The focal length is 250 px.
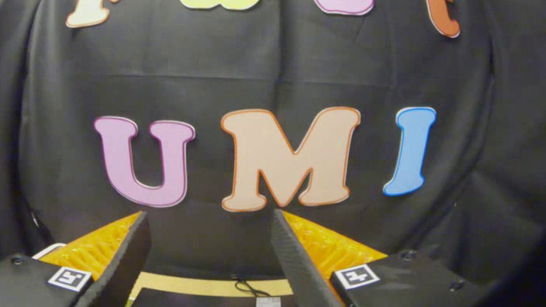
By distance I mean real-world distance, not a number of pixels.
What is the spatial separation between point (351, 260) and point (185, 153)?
613 mm

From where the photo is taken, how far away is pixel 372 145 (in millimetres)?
711

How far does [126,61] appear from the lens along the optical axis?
1.873 ft

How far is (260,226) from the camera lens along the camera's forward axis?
0.727 metres

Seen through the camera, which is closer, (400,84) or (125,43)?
(125,43)

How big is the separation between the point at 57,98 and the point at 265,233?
80.9 cm

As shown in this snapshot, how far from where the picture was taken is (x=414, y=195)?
785 mm

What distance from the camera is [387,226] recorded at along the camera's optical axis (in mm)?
803

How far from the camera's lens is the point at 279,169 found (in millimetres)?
683

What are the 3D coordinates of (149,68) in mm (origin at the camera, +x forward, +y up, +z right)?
(583, 256, -327)

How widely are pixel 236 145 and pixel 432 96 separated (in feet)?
2.147

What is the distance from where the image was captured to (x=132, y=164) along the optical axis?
64.3 cm

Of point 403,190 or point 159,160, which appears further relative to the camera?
point 403,190

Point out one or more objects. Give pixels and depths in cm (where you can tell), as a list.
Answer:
- light wooden table (211, 284): 74.9 cm
- thin dark cord (248, 289)

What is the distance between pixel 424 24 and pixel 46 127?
4.375 ft

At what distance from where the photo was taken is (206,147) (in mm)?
650

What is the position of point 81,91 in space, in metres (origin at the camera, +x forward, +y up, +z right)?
(0.572, 0.195, -0.558)
